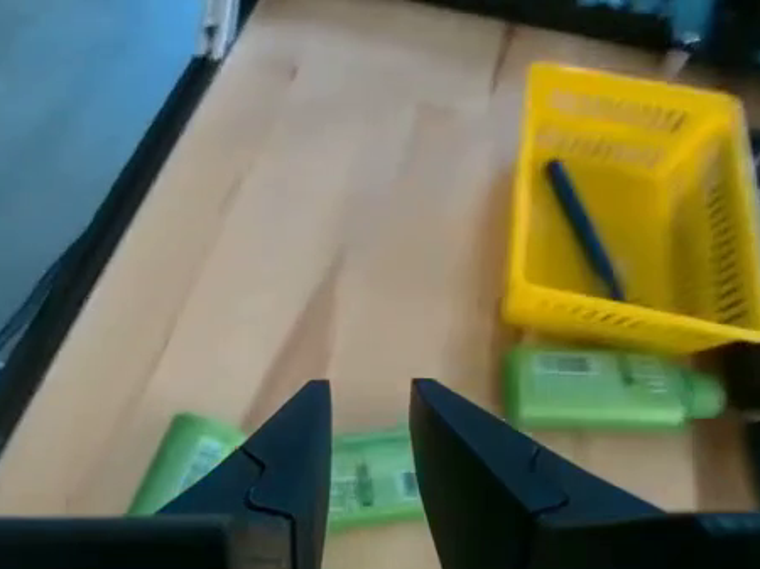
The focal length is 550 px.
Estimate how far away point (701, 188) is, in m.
0.30
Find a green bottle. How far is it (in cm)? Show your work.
Pixel: (605, 387)
Opposite edges: (505, 386), (721, 390)
Span in the image = √((721 − 505)² + (390 − 386)²) = 216 px
Real span ≈ 10.0 cm
Depth = focal length × real span ÷ span in the image = 550 × 10.0 ÷ 216 = 25.5 cm
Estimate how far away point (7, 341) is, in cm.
27.5
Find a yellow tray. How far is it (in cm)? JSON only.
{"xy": [722, 254], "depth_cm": 26.7}
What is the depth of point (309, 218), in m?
0.32
